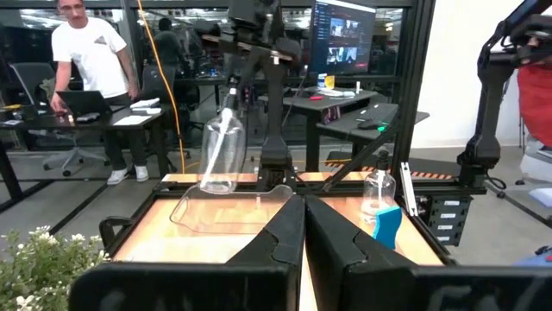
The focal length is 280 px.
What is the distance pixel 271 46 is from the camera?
49.6 cm

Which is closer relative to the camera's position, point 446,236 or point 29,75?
point 446,236

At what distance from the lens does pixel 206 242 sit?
653mm

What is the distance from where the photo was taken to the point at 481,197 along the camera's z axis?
90.69 inches

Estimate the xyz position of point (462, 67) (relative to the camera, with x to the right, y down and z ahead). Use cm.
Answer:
(199.8, -98.6, 299.5)

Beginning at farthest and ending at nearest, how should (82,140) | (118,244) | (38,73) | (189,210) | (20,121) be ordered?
(82,140)
(38,73)
(20,121)
(189,210)
(118,244)

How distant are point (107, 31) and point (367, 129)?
209.6 cm

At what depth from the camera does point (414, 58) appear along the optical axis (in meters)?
0.680

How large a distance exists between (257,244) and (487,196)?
2.875 metres

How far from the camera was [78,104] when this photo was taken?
6.384 ft

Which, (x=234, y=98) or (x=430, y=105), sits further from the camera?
(x=430, y=105)

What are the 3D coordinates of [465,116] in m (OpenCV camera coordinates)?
(2.153, -0.491, 3.185)

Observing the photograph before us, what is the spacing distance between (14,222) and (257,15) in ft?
8.299

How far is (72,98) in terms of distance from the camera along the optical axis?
192.1cm

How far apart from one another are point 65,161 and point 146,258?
294.8 centimetres

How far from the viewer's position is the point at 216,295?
0.036 metres

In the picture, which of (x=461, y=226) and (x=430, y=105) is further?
(x=430, y=105)

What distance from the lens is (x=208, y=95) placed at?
133.92 inches

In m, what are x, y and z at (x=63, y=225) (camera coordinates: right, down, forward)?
(-1.523, 0.468, 1.957)

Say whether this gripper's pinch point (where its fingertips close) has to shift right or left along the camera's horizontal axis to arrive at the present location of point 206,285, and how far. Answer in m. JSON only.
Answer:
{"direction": "left", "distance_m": 0.019}

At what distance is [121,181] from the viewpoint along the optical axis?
8.543ft

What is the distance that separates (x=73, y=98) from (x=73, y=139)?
1.478m

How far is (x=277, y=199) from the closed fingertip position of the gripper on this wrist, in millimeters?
715

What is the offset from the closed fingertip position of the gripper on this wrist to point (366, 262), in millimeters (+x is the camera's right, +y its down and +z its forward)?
(8, 2, -52)

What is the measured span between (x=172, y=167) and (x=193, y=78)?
1248 millimetres

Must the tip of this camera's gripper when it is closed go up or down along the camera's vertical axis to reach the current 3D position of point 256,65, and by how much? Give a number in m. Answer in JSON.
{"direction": "up", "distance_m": 0.189}

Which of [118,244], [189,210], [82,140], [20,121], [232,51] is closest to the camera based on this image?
[232,51]
